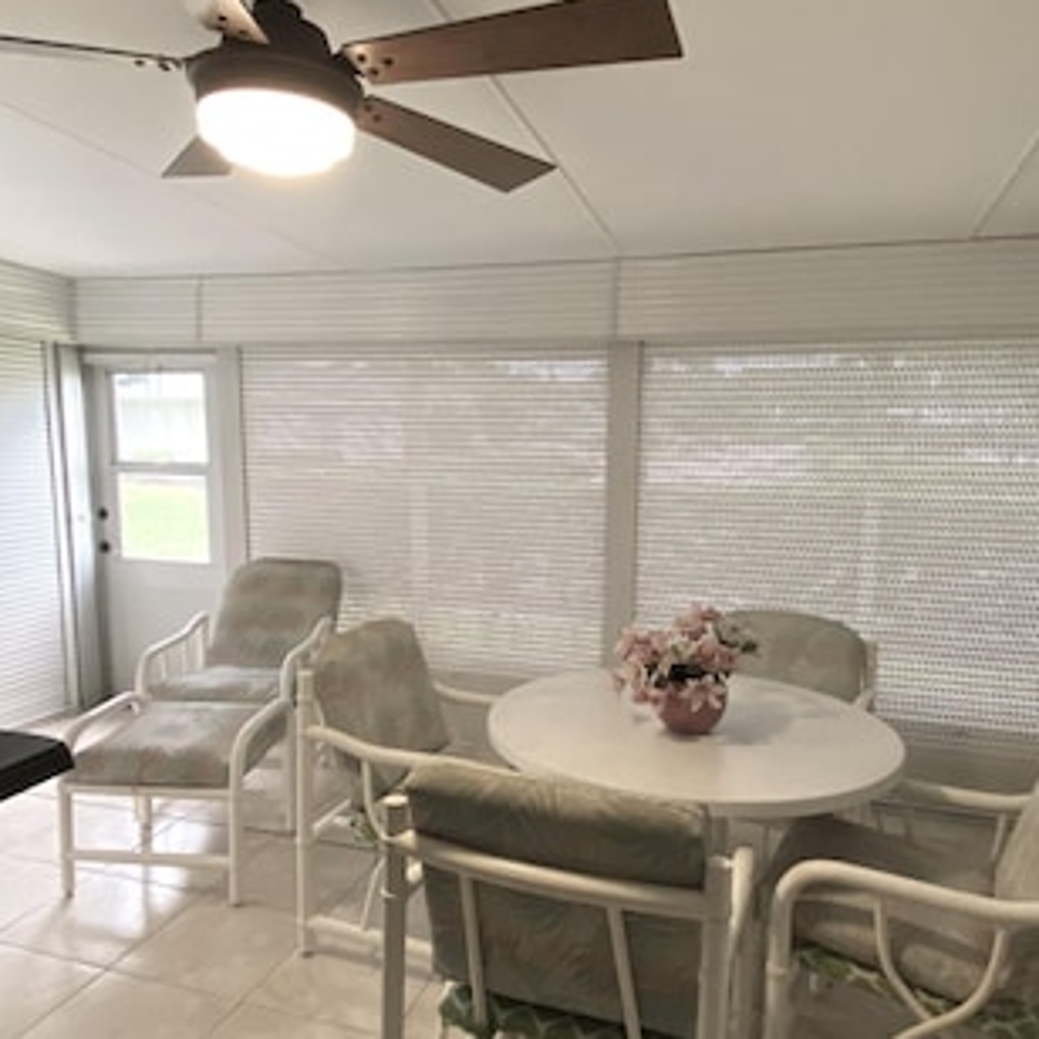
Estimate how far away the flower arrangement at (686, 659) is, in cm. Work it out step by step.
Edges: (616, 660), (756, 642)
True size ≈ 35.0 cm
Apparent size = √((756 − 616)² + (660 − 642)²) = 141 px
Focal length ≈ 860 px
Distance from the camera = focal length × true size ÷ apparent size = 860 × 35.0 ÷ 141 = 213.5 cm
